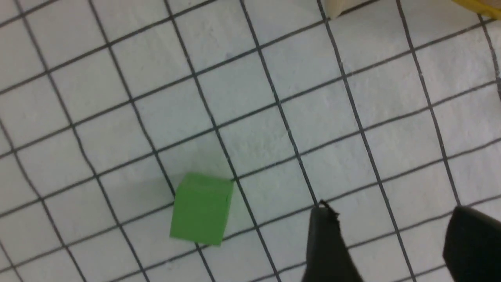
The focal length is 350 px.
need width of the green cube located at <204, 192> 36 mm
The green cube located at <204, 192> is how far from the camera? 230 mm
